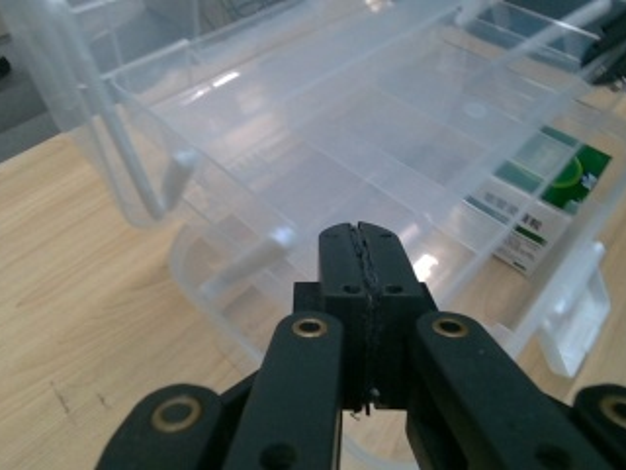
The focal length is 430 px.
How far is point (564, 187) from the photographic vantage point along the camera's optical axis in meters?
0.312

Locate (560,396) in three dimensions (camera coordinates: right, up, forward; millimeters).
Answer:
(171, -112, 292)

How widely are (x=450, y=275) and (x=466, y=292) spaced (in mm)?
19

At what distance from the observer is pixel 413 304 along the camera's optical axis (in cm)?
8.1

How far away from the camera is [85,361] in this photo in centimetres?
30.9

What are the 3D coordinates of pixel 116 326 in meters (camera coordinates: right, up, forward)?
(-0.152, -0.070, 0.327)

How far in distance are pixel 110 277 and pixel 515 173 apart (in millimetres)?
334

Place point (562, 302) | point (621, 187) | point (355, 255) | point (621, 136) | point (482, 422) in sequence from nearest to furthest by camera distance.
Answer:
point (482, 422), point (355, 255), point (562, 302), point (621, 187), point (621, 136)

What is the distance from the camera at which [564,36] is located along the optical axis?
25.6 centimetres

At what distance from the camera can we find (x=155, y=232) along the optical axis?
1.260 feet

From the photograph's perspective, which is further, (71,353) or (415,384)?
(71,353)

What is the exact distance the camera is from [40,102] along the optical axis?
1454 mm

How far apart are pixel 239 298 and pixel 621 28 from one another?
0.977 ft

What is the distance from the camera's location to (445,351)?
0.215 feet

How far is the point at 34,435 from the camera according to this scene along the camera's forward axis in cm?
27.8

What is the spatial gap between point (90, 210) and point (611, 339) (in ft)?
1.489

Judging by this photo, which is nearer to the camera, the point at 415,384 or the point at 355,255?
the point at 415,384
